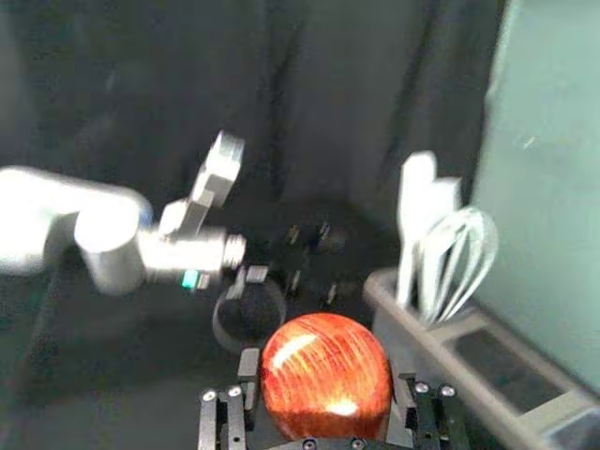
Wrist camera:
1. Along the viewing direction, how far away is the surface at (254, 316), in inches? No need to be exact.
About 20 in
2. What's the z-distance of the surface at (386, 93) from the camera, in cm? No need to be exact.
About 82 cm
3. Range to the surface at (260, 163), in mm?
About 829 mm
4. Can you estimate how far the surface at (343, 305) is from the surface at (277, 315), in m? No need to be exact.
About 0.10 m
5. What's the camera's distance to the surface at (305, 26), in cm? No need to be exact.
About 73 cm
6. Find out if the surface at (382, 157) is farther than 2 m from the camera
No
